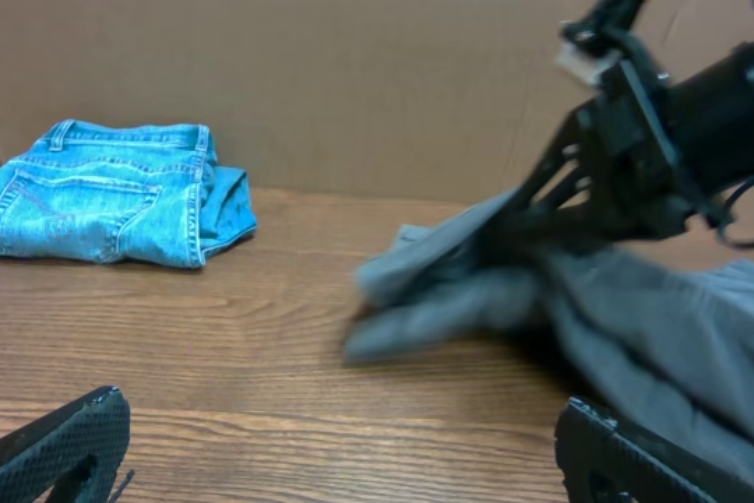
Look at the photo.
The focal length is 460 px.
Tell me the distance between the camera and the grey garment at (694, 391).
0.262 m
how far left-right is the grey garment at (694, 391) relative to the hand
Right: 0.204 m
